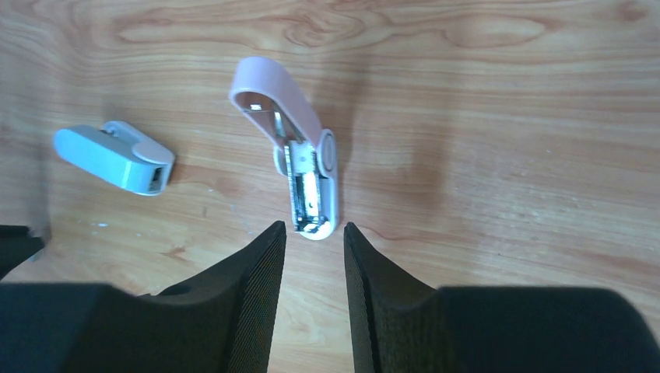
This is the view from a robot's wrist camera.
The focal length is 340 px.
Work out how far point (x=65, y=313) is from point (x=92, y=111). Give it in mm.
~274 millimetres
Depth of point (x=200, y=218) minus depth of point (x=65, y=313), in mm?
~206 millimetres
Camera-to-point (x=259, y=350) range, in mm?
~94 millimetres
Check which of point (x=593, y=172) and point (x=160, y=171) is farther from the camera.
point (x=160, y=171)
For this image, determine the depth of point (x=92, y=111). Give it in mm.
~250 millimetres
